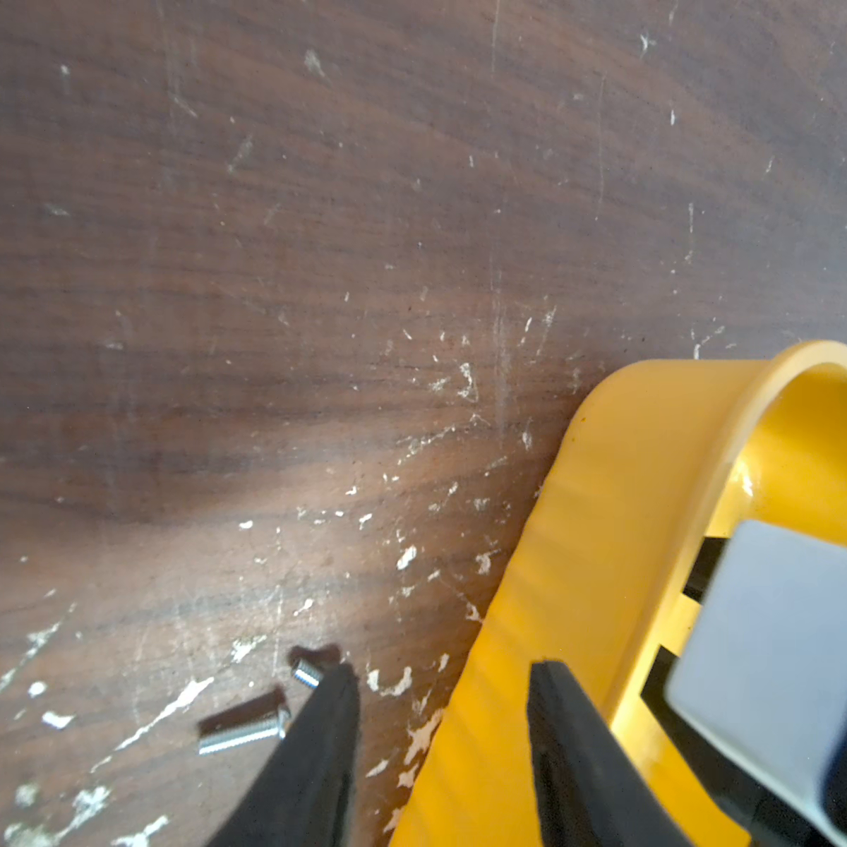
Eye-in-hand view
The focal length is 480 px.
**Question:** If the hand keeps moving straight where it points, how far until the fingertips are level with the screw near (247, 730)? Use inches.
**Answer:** 0.8 in

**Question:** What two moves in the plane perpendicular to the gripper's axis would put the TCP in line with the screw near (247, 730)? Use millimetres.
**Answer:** left by 54 mm, down by 47 mm

